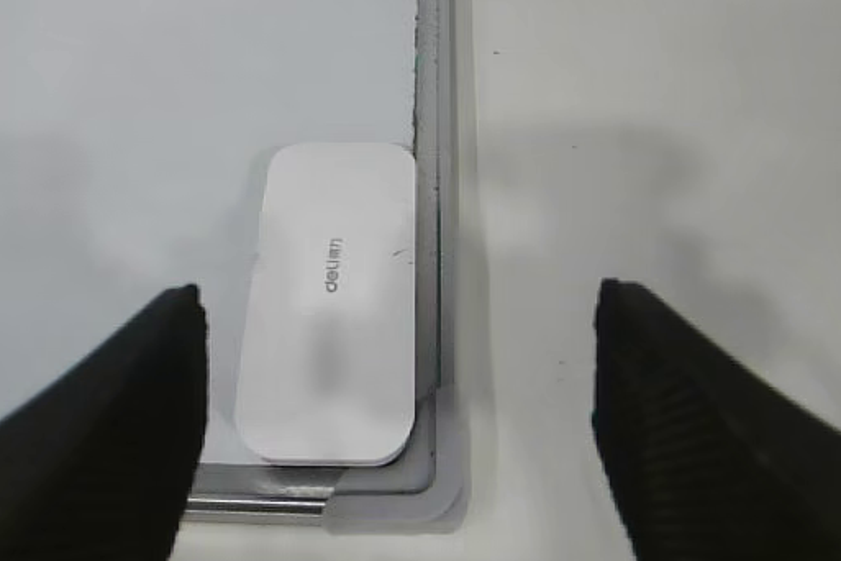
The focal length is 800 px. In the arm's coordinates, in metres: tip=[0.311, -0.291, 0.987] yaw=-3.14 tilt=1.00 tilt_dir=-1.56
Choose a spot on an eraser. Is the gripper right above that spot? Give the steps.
Eraser: pixel (331, 299)
Spot straight below the gripper: (393, 541)
Gap right in the image ≈ -0.023 m
Gap up in the image ≈ 0.076 m
Image right, in the arm's axes = (cos(yaw), sin(yaw)) = (cos(-3.14), sin(-3.14)) = (-1.000, -0.002)
Image up, in the arm's axes = (-sin(yaw), cos(yaw)) = (0.002, -1.000)
Move = gap right * image right + gap up * image up = -0.023 * (-1.000, -0.002) + 0.076 * (0.002, -1.000) = (0.023, -0.076) m
Goal = tip + move = (0.311, -0.291) + (0.023, -0.076) = (0.334, -0.367) m
Distance to move = sqrt(0.023^2 + (-0.076)^2) = 0.079 m
Lined up (within 0.02 m)? 0.079 >= 0.02, so no
